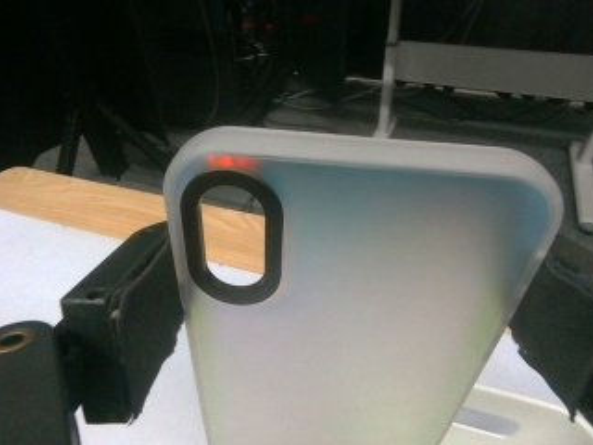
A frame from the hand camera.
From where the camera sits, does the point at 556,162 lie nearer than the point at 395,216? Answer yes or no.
no

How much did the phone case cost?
Can't tell from the photo

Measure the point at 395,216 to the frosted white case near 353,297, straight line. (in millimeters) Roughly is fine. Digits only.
20

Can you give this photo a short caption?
Translucent phone case held between black gripper fingers

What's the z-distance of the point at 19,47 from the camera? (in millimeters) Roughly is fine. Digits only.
1225

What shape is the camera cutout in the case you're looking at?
An elongated oval

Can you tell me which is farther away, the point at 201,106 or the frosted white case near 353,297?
point at 201,106

